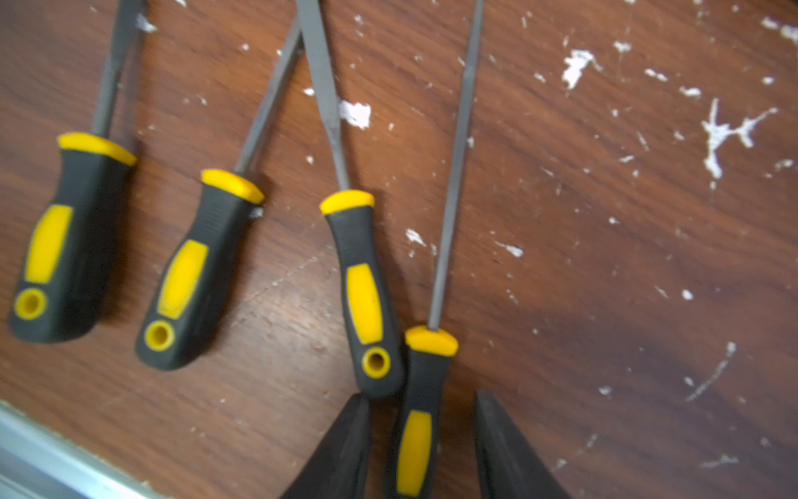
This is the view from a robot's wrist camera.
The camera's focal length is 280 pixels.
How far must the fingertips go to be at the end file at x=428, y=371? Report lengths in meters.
0.015
